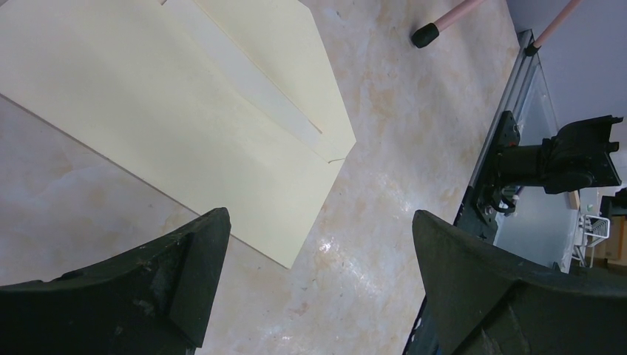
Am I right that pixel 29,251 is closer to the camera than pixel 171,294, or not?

no

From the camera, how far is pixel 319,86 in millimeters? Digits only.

272

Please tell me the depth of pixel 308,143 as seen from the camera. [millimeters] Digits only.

265

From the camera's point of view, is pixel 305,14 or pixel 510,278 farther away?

pixel 305,14

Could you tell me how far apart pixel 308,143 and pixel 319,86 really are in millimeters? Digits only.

50

